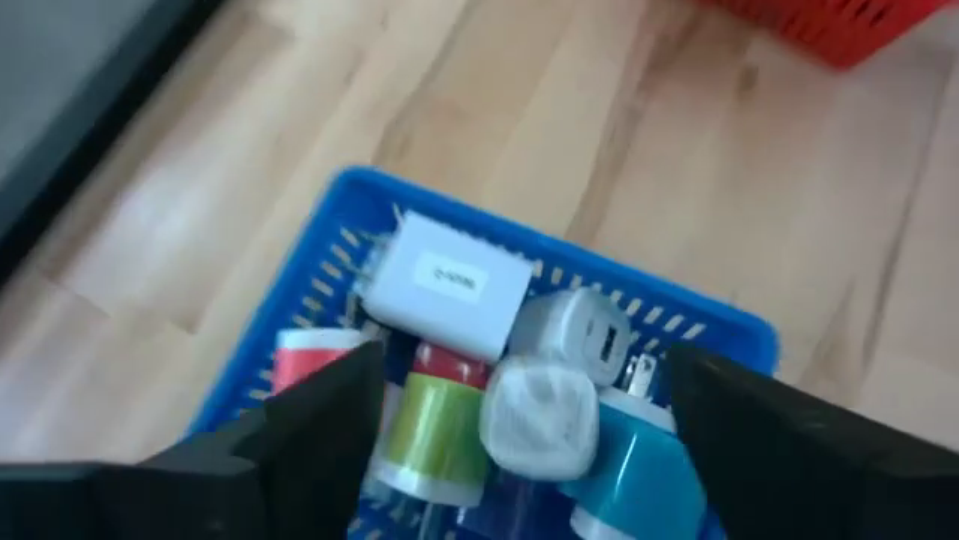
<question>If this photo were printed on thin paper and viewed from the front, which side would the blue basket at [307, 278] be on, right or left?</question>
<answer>left</answer>
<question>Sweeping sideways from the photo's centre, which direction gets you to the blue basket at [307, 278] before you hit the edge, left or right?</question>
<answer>left</answer>
